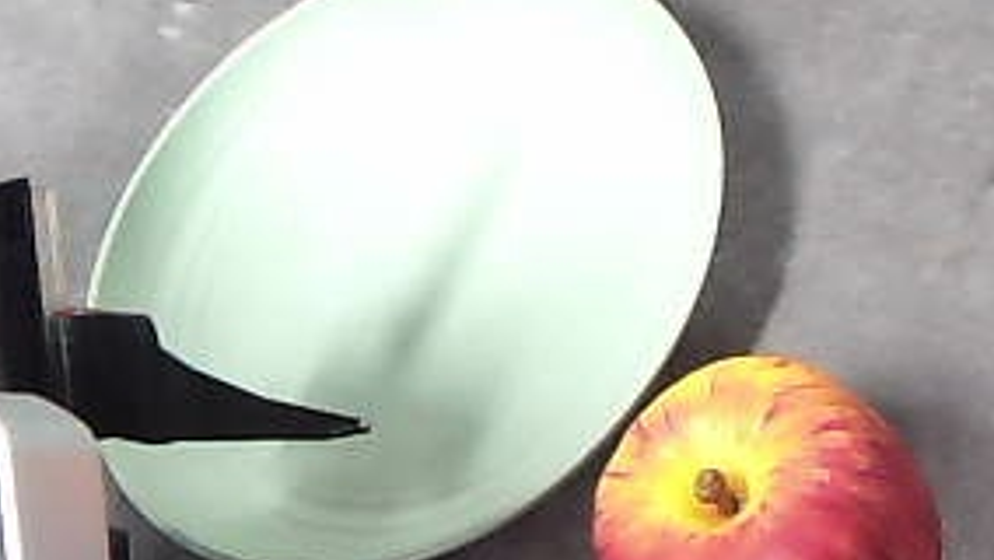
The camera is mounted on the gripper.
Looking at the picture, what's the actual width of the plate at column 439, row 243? I'd say 20.1 centimetres.
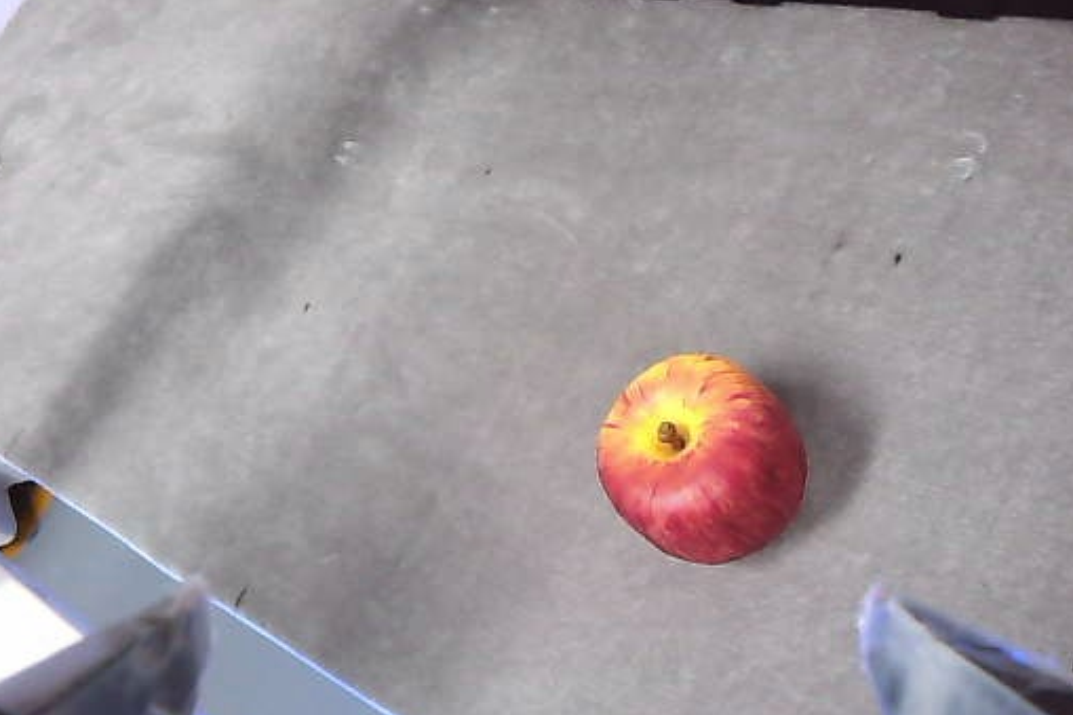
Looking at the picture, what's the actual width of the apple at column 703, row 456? I'd say 7.4 centimetres.
